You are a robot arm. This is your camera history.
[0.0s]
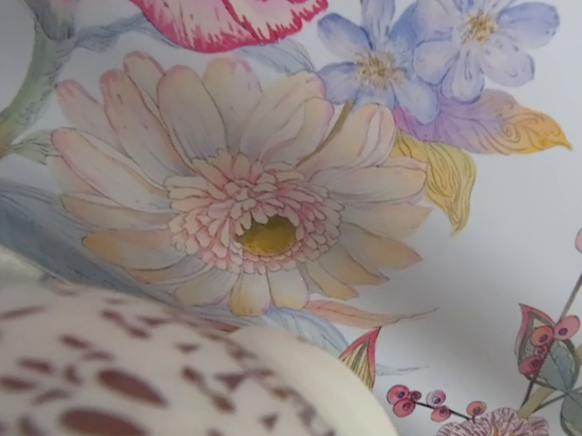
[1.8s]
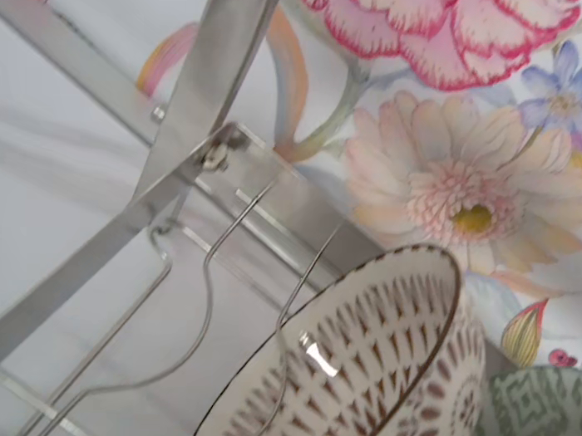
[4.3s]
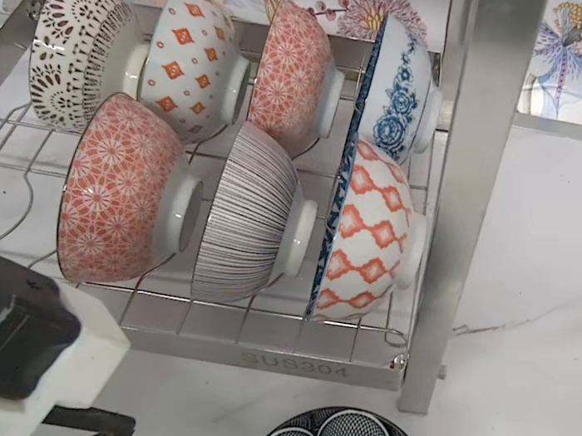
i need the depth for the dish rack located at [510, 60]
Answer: 161 mm
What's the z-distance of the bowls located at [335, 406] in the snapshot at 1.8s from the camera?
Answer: 221 mm
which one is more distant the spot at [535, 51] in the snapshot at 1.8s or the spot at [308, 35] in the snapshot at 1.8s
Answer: The spot at [308, 35] in the snapshot at 1.8s
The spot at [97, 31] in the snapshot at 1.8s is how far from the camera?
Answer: 366 mm
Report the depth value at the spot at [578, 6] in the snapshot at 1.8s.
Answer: 233 mm
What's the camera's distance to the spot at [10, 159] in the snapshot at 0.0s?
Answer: 231 mm
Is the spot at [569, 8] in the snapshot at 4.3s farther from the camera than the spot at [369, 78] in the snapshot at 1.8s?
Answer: Yep
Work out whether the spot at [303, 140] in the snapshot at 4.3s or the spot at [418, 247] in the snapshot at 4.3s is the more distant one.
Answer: The spot at [303, 140] in the snapshot at 4.3s
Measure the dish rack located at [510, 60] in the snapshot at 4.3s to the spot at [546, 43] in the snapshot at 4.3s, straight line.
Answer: 412 mm
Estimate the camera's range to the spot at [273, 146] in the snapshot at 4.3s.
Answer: 355 mm
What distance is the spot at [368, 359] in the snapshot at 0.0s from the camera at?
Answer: 261 mm
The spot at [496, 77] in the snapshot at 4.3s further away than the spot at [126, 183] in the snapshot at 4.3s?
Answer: Nope
